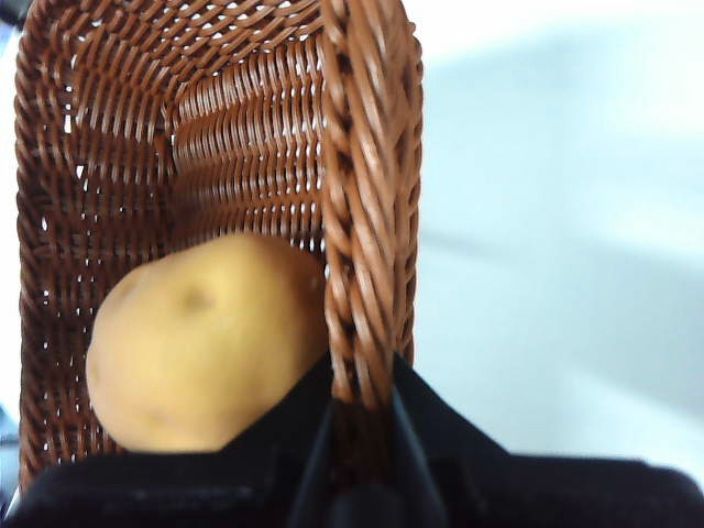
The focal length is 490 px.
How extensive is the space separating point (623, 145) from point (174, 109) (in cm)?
23.7

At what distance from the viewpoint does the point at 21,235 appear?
206mm

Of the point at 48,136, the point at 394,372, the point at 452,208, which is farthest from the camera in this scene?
the point at 452,208

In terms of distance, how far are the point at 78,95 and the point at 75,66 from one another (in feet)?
0.04

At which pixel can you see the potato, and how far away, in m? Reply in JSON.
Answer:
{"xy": [205, 342], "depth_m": 0.136}

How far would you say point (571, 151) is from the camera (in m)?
0.28

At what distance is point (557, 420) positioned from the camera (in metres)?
0.26

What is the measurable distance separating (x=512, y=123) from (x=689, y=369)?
0.17 meters

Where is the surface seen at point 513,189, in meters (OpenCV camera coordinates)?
(0.092, -0.044, 0.299)

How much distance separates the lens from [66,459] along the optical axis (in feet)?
0.68

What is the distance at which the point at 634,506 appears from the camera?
5.3 cm

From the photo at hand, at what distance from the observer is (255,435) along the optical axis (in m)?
0.09

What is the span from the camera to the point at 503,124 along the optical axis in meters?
0.31

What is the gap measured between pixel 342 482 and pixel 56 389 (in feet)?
0.54

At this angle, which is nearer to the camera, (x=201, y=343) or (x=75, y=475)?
(x=75, y=475)

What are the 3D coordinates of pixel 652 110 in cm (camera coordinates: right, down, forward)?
(15.6, -8.2, 26.7)

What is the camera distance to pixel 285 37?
0.686ft

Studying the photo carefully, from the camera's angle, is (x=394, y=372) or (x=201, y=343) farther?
(x=201, y=343)
